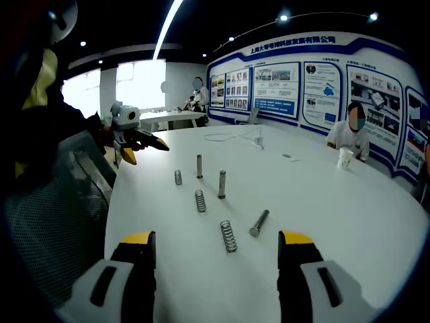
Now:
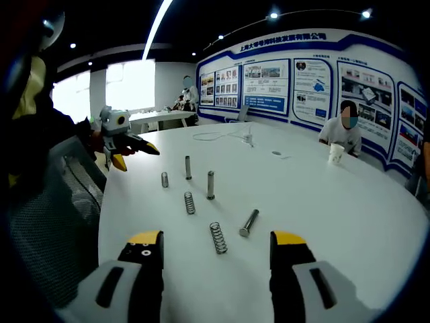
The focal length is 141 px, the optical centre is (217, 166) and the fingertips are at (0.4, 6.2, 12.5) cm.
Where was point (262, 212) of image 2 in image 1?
[271, 212]
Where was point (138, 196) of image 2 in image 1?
[148, 192]
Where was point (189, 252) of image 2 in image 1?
[198, 249]
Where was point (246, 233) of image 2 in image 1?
[257, 233]
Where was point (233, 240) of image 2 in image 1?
[242, 239]
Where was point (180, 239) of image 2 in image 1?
[188, 238]
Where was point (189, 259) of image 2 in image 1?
[198, 257]
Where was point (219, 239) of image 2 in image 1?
[229, 238]
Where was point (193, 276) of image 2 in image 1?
[201, 274]
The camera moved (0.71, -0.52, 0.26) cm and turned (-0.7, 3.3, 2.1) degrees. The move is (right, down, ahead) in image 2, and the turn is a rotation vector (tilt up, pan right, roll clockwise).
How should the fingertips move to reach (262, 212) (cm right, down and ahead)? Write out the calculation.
Match in image 1: (271, 212)
Lens distortion: small
Corrected for the turn = (271, 212) rotated by (0.7, -3.3, -2.1) degrees = (263, 207)
Parallax in y = 207 - 212 = -5 px, too small to triangulate
Depth by eye ≈ 24.5 cm
Right of the camera ≈ 8.3 cm
Down from the camera ≈ 8.6 cm
Offset = (right, down, depth) - fingertips = (8.3, 8.6, 24.5) - (0.4, 6.2, 12.5) = (7.9, 2.4, 12.0) cm
Would closing now pinch that exact spot? no
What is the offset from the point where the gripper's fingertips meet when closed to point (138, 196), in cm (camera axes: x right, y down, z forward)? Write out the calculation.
Match in image 1: (148, 192)
Lens distortion: too large to triangulate
Depth by eye ≈ 27.1 cm
Right of the camera ≈ -17.3 cm
Down from the camera ≈ 6.6 cm
Offset = (right, down, depth) - fingertips = (-17.3, 6.6, 27.1) - (0.4, 6.2, 12.5) = (-17.7, 0.4, 14.6) cm
Would closing now pinch that exact spot? no
